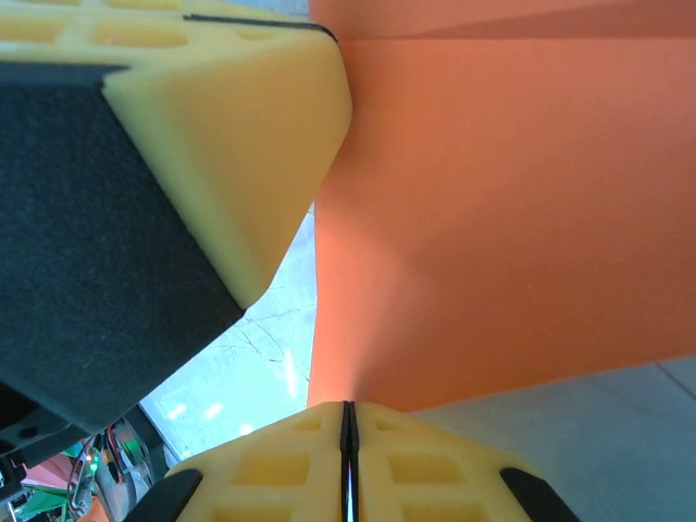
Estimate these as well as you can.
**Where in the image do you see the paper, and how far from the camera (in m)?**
(499, 216), 0.06 m

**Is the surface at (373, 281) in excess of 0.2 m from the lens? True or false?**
False

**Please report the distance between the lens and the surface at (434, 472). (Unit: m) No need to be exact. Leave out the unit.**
0.07

